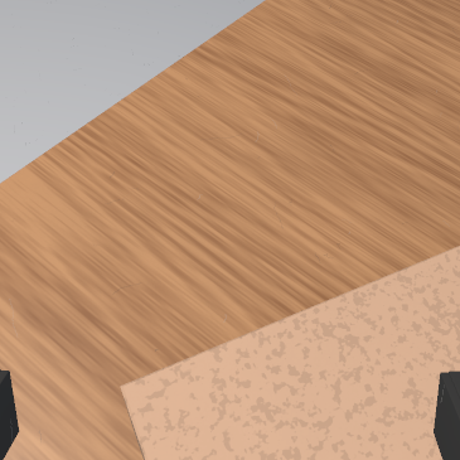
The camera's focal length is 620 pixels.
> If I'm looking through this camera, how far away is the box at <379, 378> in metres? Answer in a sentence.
The camera sees the box at a depth of 0.202 m.
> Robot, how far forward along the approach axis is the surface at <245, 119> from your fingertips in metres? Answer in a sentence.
Along where the gripper points, the separation between its tips and the surface at <245, 119> is 0.212 m.
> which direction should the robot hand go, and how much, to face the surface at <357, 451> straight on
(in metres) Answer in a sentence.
Depth aside, aligning with the surface at <357, 451> needs a move of 0.035 m to the right and 0.050 m down.
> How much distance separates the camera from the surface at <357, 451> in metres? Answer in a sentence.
The camera is separated from the surface at <357, 451> by 0.187 m.
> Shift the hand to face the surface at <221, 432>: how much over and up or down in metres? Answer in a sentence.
Centering the claw on the surface at <221, 432> means moving it 0.006 m to the left and 0.044 m down.
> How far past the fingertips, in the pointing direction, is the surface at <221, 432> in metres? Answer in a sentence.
Looking down the gripper's axis, the fingertips are behind the surface at <221, 432> by 0.041 m.
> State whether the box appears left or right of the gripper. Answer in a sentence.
In this image, the box sits on the gripper's right.
